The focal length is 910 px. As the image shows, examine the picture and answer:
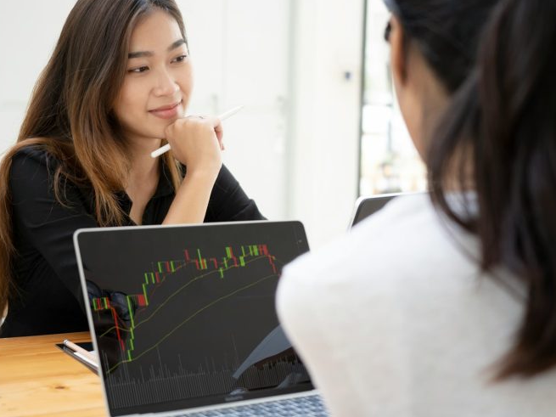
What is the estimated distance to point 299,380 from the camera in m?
1.09

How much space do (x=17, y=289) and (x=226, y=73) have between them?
8.70 ft

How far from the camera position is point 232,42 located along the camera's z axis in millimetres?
4234

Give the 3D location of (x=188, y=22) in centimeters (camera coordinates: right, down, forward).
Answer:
(-40, -84, 409)

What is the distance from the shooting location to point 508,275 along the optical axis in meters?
0.62

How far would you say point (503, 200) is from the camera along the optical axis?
62 cm

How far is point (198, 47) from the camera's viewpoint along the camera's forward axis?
13.6 ft

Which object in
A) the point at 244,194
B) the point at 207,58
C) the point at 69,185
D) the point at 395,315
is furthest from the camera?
the point at 207,58

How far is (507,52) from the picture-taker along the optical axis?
63cm

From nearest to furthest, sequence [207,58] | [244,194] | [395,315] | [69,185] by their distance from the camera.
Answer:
1. [395,315]
2. [69,185]
3. [244,194]
4. [207,58]

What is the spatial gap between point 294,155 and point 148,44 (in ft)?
8.89

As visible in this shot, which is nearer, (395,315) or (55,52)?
(395,315)

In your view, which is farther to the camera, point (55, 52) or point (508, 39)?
point (55, 52)

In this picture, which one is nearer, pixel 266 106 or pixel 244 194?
pixel 244 194

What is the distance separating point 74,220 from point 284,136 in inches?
113

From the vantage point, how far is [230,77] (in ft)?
13.9

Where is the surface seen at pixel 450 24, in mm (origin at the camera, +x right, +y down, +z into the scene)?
(127, -136, 680)

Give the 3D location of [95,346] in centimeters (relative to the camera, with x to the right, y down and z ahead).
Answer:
(-20, 15, 100)

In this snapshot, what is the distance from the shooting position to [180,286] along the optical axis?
110cm

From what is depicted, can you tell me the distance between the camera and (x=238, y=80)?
4.28 m

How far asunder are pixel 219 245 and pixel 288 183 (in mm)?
3340

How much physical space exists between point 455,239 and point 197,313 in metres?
0.52

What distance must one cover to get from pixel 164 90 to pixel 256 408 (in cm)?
91
